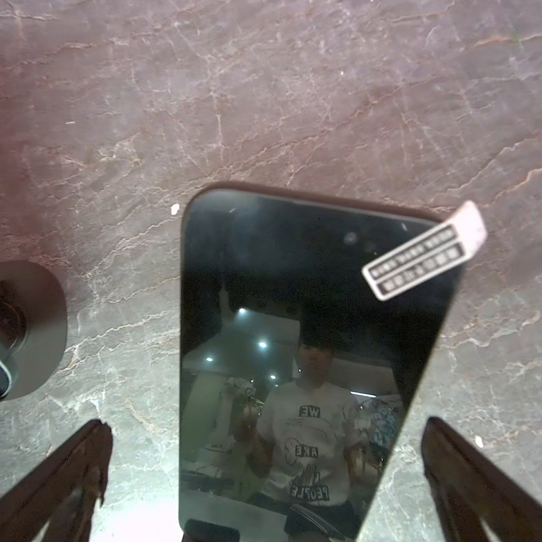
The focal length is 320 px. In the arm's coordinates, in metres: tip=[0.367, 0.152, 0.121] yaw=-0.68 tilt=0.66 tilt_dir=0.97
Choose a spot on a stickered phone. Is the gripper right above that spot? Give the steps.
Stickered phone: at (302, 324)
Where the gripper would land: (257, 428)
Gap right in the picture ~ 0.014 m
Gap up in the picture ~ 0.031 m
Picture right, in the arm's axes = (cos(yaw), sin(yaw)) = (cos(-0.68), sin(-0.68)) = (0.778, -0.629)
Picture up, in the arm's axes = (-sin(yaw), cos(yaw)) = (0.629, 0.778)
Move = gap right * picture right + gap up * picture up = 0.014 * (0.778, -0.629) + 0.031 * (0.629, 0.778) = (0.030, 0.015) m
Target = tip + move = (0.367, 0.152) + (0.030, 0.015) = (0.397, 0.167) m
Length of the move = sqrt(0.030**2 + 0.015**2) = 0.034 m
Lined up (within 0.02 m)? 0.034 >= 0.02, so no
